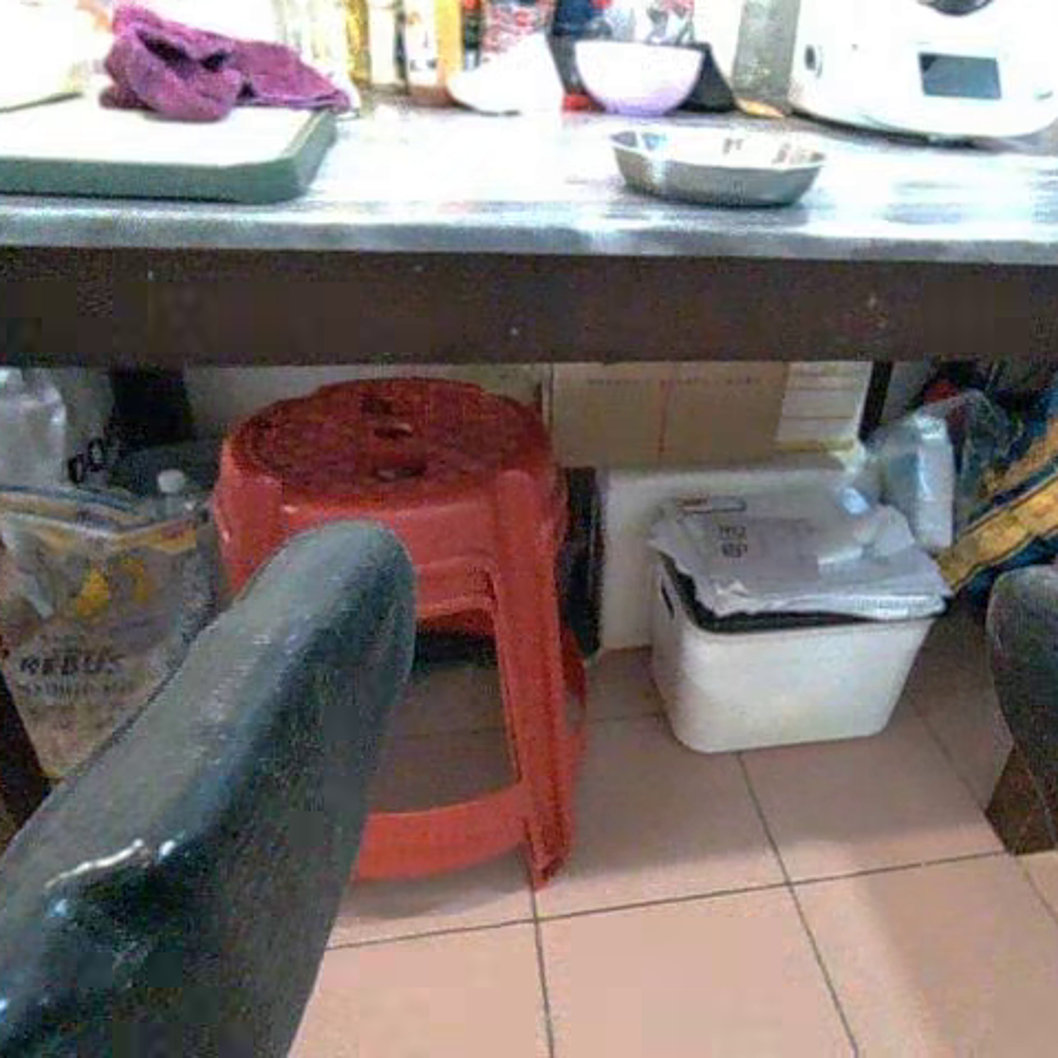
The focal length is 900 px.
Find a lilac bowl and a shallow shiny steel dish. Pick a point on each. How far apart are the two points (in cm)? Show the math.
Lilac bowl: at (633, 78), depth ≈ 94.1 cm
Shallow shiny steel dish: at (713, 166), depth ≈ 55.7 cm
Offset in the image plane ≈ 25.5 cm
Depth offset = 94.1 - 55.7 = 38.4 cm
Distance = sqrt(offset in the image plane^2 + depth offset^2) = sqrt(25.5^2 + 38.4^2) = 46.1 cm
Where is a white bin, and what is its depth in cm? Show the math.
Pixel: (785, 684)
Opposite edges: (652, 652), (896, 700)
Size in pixels = sqrt((896 - 652)^2 + (700 - 652)^2) = 249 px
Actual size ≈ 32.3 cm
Depth = focal length * actual size / size in pixels = 900 * 32.3 / 249 = 116.7 cm
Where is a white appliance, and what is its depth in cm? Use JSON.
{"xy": [929, 67], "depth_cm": 92.9}
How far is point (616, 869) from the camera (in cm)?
100.5
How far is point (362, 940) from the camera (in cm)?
91.4
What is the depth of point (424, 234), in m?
0.503
